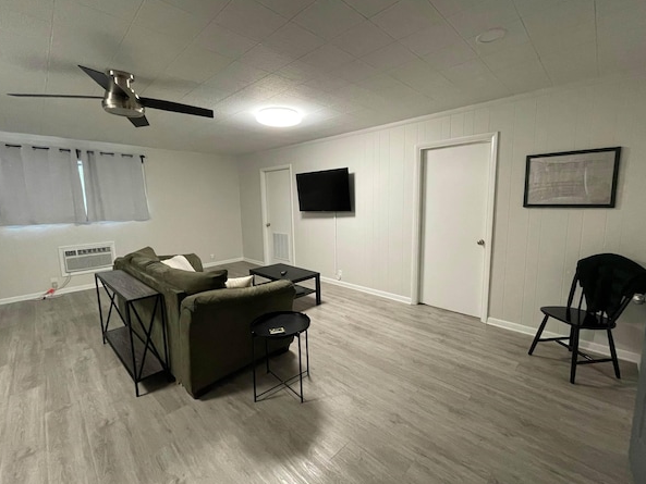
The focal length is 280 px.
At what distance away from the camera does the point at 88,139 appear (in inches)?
173

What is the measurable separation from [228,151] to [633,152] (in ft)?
19.2

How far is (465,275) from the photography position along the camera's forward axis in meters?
3.29

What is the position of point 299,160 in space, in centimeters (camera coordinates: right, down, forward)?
(-42, -147, 495)

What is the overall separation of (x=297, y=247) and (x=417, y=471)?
163 inches

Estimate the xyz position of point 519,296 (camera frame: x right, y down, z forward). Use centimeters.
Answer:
(206, 57, 286)

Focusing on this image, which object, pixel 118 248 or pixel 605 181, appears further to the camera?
pixel 118 248

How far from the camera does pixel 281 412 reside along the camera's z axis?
6.28ft

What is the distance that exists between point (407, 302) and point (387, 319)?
603 mm

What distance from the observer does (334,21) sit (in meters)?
1.53

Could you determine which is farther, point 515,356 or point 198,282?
point 515,356

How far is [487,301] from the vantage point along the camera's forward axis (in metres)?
3.08

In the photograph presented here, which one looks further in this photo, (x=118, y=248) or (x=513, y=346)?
(x=118, y=248)

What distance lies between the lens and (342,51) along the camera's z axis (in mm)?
1844

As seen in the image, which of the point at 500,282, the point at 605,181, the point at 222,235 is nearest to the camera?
the point at 605,181

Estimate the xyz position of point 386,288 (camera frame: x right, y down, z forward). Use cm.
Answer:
(93, 67, 403)

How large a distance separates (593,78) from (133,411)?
4371 millimetres

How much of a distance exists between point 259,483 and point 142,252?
260 centimetres

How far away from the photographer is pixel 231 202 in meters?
6.41

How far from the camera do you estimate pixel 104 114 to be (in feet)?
10.4

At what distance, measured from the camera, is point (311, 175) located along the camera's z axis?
4559mm

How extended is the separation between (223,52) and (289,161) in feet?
10.7

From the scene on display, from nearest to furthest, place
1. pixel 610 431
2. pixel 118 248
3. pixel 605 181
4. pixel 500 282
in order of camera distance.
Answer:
pixel 610 431, pixel 605 181, pixel 500 282, pixel 118 248
